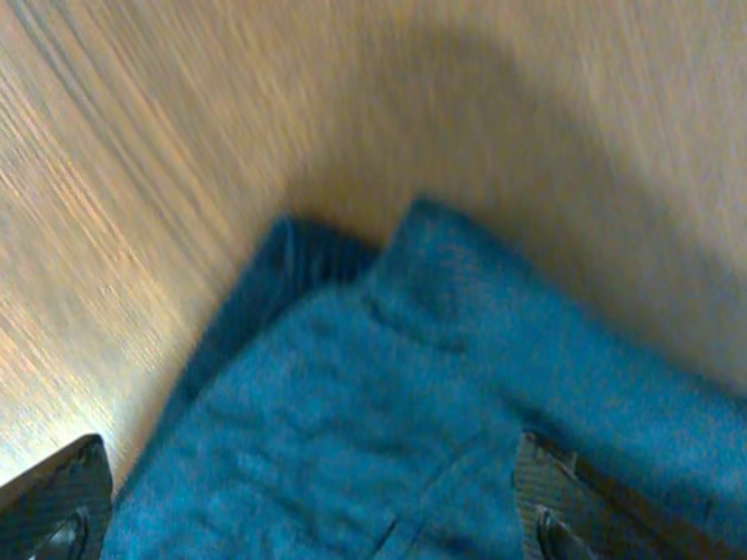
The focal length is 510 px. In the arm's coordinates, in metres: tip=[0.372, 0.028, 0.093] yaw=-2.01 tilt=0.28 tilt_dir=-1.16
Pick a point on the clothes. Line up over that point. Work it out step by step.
Clothes: pixel (470, 406)
Where the gripper would land: (263, 303)
Offset right in the picture ≈ 0.090 m
Offset up in the picture ≈ -0.051 m
Picture right, in the arm's axes = (cos(yaw), sin(yaw)) = (cos(-2.01), sin(-2.01)) = (-0.425, -0.905)
Picture up, in the arm's axes = (-sin(yaw), cos(yaw)) = (0.905, -0.425)
Move = offset right × picture right + offset up × picture up = 0.090 × (-0.425, -0.905) + (-0.051) × (0.905, -0.425) = (-0.084, -0.060) m
New position = tip + move = (0.372, 0.028) + (-0.084, -0.060) = (0.288, -0.032) m
Distance to move = √((-0.084)² + (-0.060)²) = 0.103 m
Already lined up (within 0.02 m)? 0.103 ≥ 0.02, so no
